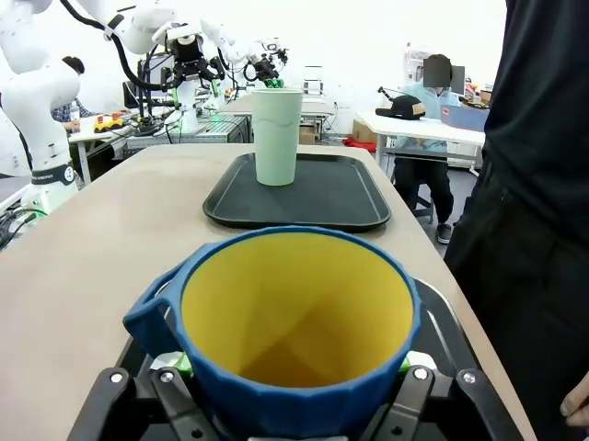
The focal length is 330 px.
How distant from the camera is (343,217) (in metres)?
0.466

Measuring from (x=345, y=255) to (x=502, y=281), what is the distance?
341 mm

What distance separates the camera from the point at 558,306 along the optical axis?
0.909 ft

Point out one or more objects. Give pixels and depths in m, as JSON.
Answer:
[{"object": "mug", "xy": [296, 322], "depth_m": 0.145}]

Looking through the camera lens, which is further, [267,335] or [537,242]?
[537,242]

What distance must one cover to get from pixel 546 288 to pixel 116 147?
2.569m

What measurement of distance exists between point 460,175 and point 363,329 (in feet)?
13.050

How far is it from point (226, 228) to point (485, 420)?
39.7cm

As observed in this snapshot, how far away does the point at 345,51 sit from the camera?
4244 mm

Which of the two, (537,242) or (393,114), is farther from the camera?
(393,114)

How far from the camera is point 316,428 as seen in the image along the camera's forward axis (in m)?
0.077

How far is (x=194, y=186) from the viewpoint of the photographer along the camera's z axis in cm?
57.5

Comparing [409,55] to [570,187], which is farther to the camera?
[409,55]

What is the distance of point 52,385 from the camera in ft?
0.622

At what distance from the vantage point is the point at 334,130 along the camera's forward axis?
4.784 metres

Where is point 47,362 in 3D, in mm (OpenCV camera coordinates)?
(-210, 114, 208)

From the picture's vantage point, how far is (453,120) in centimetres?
140.5

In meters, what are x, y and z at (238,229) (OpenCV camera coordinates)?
(-0.074, 0.003, 0.430)
